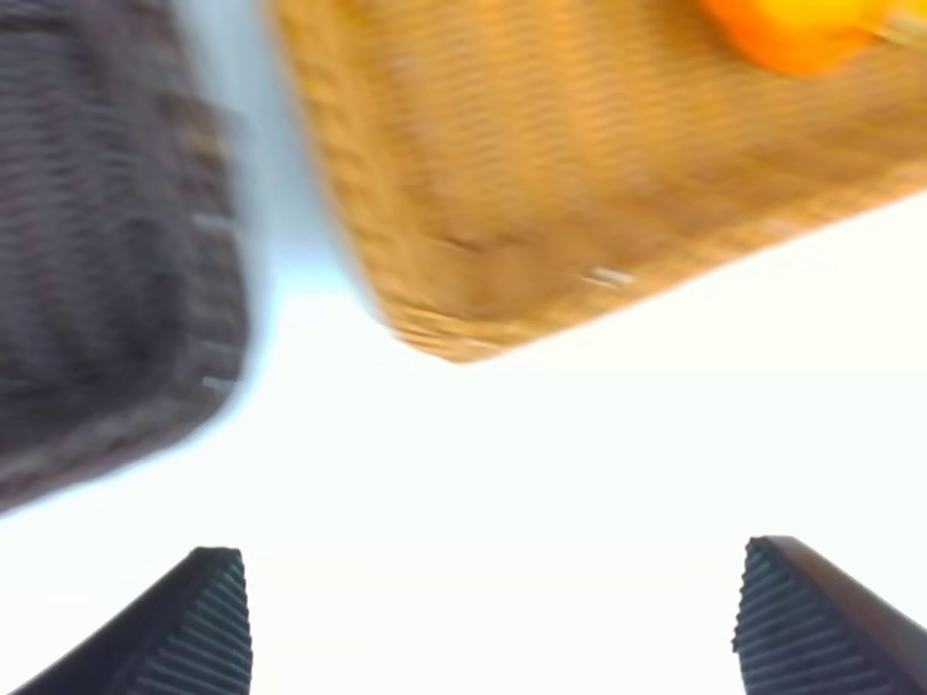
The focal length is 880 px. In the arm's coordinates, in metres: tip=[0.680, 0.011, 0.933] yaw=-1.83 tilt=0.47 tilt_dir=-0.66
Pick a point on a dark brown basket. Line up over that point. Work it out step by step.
Dark brown basket: pixel (123, 329)
Spot straight below the gripper: (369, 450)
Gap right in the image ≈ -0.085 m
Gap up in the image ≈ 0.045 m
Image right, in the arm's axes = (cos(yaw), sin(yaw)) = (cos(-1.83), sin(-1.83)) = (-0.256, -0.967)
Image up, in the arm's axes = (-sin(yaw), cos(yaw)) = (0.967, -0.256)
Move = gap right × image right + gap up × image up = -0.085 × (-0.256, -0.967) + 0.045 × (0.967, -0.256) = (0.065, 0.071) m
New position = tip + move = (0.680, 0.011) + (0.065, 0.071) = (0.745, 0.082) m
Distance to move = √(0.065² + 0.071²) = 0.096 m
Lined up already (within 0.02 m)? 0.096 ≥ 0.02, so no
